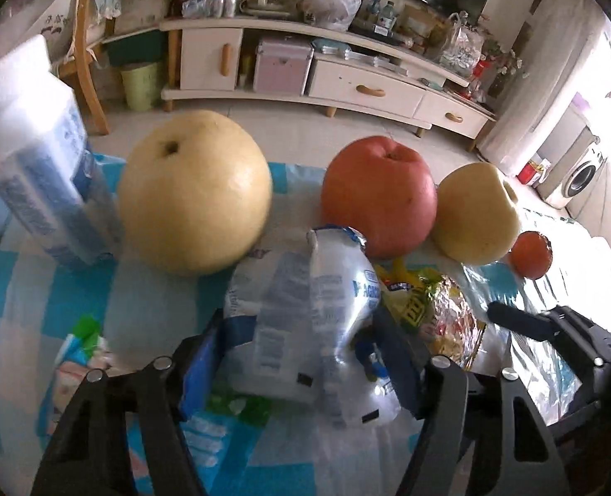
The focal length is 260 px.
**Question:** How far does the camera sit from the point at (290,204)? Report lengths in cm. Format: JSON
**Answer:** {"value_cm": 17.5}

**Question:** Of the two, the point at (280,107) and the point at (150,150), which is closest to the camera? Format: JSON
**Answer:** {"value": "point at (150,150)"}

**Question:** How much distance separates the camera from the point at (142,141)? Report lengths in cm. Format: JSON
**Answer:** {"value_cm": 9.1}

